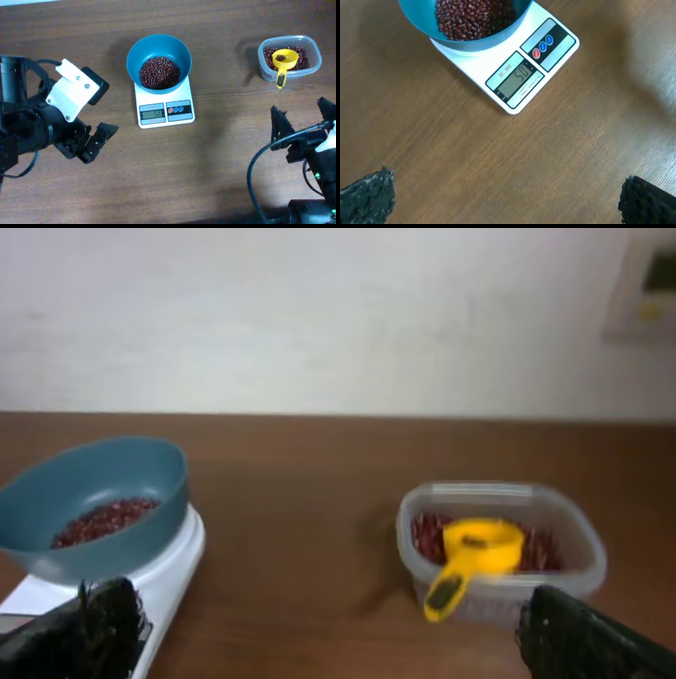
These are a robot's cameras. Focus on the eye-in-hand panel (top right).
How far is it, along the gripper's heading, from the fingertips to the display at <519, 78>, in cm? 25.6cm along the approach axis.
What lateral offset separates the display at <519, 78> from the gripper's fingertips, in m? 0.011m to the right.
